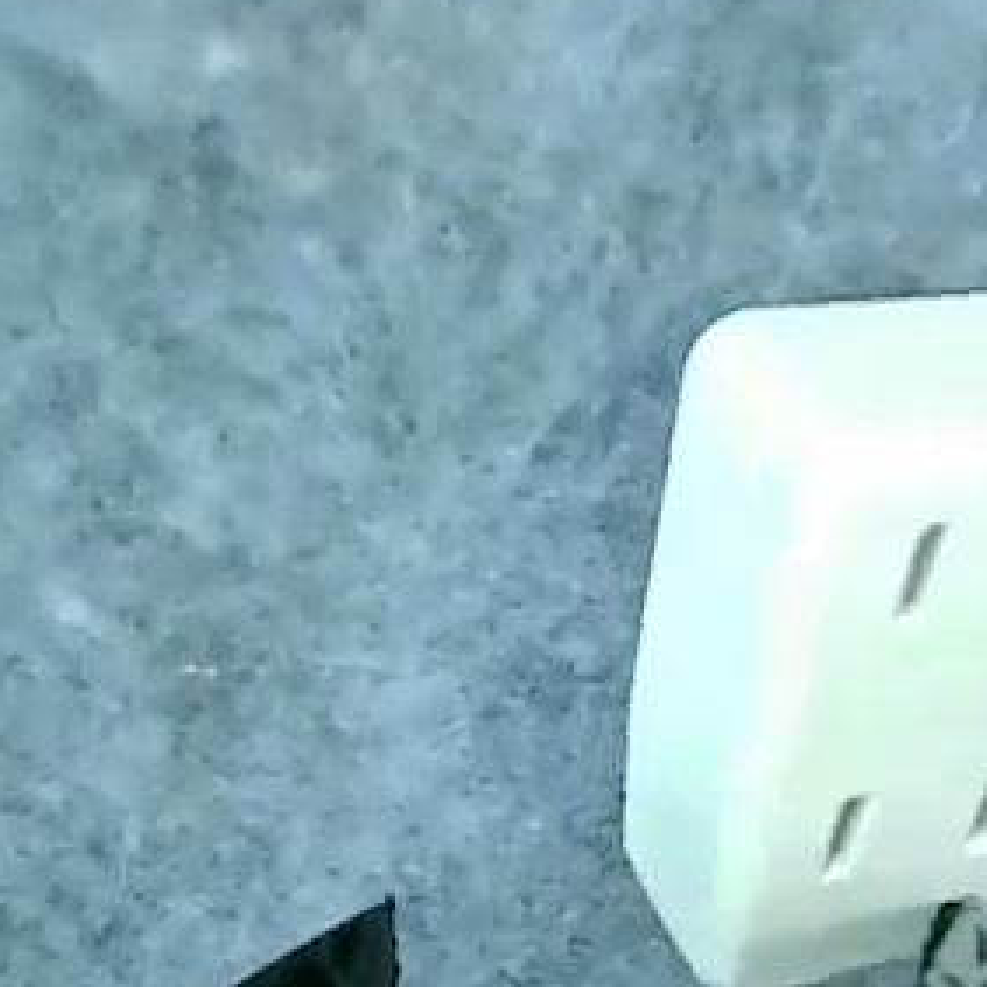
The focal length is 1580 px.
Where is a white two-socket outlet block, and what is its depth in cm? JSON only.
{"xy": [925, 491], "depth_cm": 9.4}
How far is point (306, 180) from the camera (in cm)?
10.0
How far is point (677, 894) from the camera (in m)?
0.122
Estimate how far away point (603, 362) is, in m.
0.108
